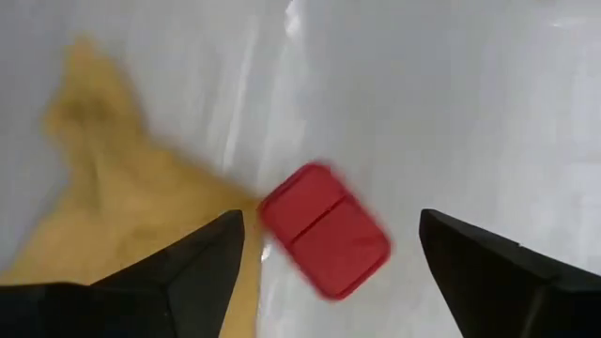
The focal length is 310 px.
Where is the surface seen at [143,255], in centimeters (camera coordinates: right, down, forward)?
(-11.4, 6.0, 21.2)

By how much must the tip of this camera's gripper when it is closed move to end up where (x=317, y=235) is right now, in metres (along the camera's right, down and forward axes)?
(-0.005, 0.015, 0.048)

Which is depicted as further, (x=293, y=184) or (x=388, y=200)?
(x=388, y=200)

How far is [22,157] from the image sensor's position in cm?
23.7

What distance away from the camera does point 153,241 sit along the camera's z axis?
214 mm

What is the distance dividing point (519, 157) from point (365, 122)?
0.430 feet

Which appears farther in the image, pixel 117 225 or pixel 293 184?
pixel 117 225

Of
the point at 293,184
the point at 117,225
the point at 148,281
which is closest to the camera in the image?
the point at 148,281

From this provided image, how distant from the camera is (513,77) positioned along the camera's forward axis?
259mm

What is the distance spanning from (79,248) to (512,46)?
0.387 metres

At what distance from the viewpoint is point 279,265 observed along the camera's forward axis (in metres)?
0.235

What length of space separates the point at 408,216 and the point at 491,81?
137 mm

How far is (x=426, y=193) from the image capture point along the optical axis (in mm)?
245

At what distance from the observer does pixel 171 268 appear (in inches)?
2.55

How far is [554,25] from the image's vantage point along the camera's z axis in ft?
0.872

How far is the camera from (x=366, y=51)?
0.258 meters

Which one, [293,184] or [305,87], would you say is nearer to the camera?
[293,184]

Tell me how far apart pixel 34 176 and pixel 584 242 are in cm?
44.0

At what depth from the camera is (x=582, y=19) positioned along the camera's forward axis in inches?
10.52

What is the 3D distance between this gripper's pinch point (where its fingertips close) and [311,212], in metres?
0.050

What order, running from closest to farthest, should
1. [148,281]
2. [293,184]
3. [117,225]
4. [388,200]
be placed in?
[148,281]
[293,184]
[117,225]
[388,200]

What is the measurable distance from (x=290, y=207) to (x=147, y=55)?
0.629 ft

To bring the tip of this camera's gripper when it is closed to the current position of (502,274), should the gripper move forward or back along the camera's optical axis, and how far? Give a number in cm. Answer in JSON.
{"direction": "back", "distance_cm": 4.2}

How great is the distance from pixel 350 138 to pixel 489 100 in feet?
0.405

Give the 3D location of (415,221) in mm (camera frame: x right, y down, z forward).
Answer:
(87, 40, 242)

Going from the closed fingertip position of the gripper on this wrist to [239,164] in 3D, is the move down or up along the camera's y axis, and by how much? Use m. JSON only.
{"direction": "up", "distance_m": 0.023}

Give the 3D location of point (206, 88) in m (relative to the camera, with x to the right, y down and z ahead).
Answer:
(-0.082, -0.067, 0.249)
